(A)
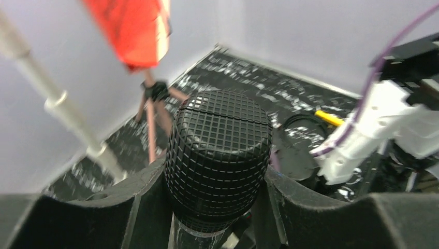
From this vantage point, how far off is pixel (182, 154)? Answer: ~0.083 metres
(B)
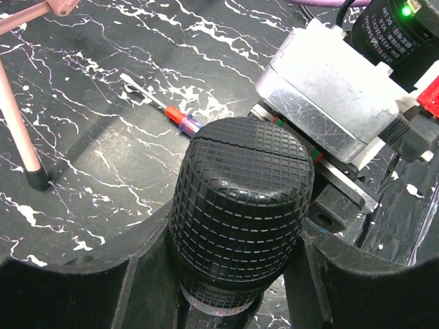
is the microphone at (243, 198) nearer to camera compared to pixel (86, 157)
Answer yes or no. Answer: yes
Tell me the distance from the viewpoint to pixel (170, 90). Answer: ~0.388 metres
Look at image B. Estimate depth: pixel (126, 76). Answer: ~0.388 metres
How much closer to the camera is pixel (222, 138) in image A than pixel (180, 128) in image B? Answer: 0.285 metres
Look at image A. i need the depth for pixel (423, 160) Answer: ~0.458 metres
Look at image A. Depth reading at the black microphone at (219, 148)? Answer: ~0.078 metres
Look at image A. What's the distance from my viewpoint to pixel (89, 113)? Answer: ~0.698 metres
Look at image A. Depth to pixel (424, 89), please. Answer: ~0.251 metres
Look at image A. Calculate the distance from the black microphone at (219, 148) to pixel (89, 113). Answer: ~0.737 metres
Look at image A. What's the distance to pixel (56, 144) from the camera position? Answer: ~0.652 metres
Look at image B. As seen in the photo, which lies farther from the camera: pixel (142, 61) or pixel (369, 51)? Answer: pixel (142, 61)
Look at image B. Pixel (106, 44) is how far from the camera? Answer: ~0.398 metres
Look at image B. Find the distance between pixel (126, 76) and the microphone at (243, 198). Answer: ~0.355 metres
